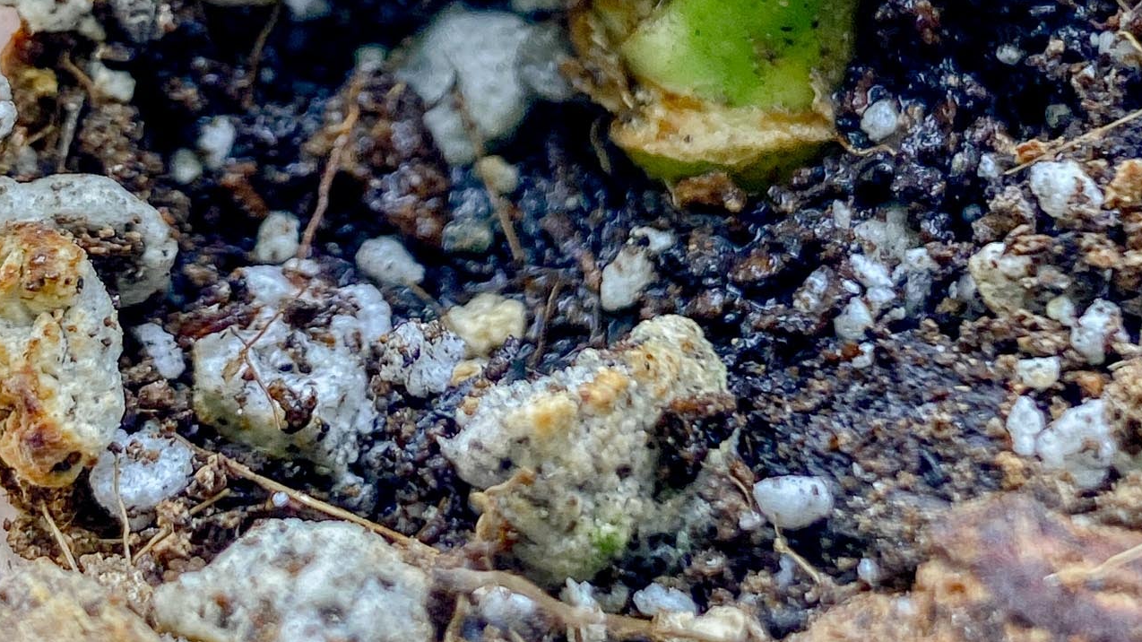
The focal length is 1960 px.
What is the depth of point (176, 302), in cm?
9.2
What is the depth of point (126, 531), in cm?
8.2
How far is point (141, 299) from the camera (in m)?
0.09
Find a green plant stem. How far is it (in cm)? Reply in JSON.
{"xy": [749, 13], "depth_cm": 9.1}
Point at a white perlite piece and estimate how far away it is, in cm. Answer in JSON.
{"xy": [586, 448], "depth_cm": 8.1}
